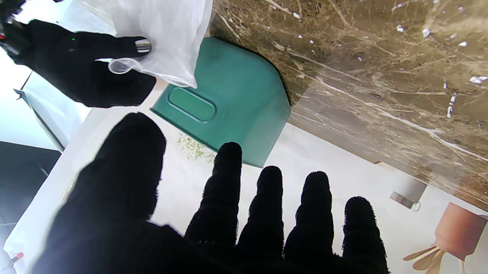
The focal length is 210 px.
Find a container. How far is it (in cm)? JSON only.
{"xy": [228, 102], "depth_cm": 27.4}
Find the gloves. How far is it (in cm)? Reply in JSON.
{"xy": [101, 46], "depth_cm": 21.0}
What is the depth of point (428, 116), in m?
0.205
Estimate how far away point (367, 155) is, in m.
0.473
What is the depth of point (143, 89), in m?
0.277
